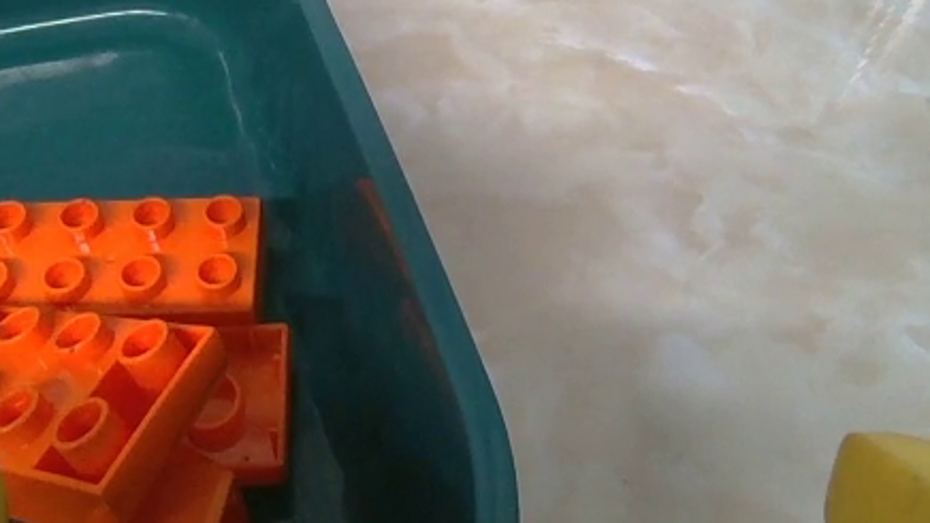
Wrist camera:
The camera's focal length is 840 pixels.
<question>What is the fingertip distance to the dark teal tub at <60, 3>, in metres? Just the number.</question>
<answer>0.212</answer>
